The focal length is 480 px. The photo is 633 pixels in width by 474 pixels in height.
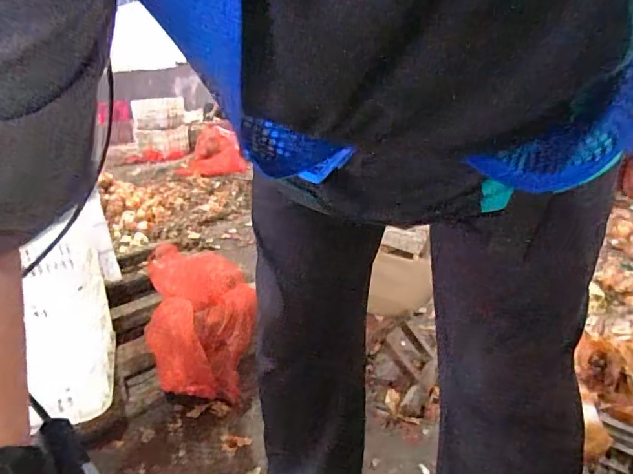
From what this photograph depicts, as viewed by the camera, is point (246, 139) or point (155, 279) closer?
point (246, 139)

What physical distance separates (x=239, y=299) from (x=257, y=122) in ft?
3.359

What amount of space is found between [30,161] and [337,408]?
0.597m

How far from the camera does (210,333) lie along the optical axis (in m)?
1.184

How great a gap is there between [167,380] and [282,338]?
56.9 centimetres

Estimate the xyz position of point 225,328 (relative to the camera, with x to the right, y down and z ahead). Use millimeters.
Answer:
(-229, 229, 1214)

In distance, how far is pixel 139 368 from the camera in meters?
1.110

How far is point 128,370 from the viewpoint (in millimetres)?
1115

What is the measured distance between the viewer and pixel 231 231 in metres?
2.446

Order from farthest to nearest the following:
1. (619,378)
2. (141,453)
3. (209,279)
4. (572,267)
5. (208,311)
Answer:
(209,279) → (208,311) → (141,453) → (619,378) → (572,267)

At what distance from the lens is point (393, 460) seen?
976mm

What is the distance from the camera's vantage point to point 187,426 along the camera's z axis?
3.558ft

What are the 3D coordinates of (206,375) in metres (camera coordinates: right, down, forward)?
(-0.243, 0.306, 1.068)

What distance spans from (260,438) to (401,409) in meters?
0.313

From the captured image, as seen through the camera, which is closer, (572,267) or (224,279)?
(572,267)

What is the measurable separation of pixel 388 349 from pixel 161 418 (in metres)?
0.552

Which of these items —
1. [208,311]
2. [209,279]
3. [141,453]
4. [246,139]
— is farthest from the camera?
[209,279]

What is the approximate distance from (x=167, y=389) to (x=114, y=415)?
126 mm

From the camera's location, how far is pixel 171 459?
1.009 meters

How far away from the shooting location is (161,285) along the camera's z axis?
52.95 inches

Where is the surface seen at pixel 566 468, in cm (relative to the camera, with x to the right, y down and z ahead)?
(25.5, 23.7, 49.7)

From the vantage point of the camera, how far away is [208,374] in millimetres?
1071

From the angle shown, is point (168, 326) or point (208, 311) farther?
point (208, 311)
